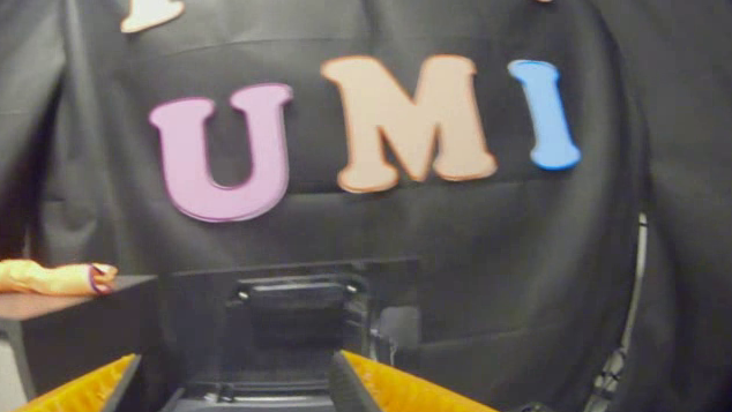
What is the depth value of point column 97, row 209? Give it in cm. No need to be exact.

61 cm

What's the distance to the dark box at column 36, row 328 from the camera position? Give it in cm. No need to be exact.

18 cm

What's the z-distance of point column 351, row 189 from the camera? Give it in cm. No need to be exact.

70 cm

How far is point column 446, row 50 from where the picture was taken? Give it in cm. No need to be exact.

75 cm

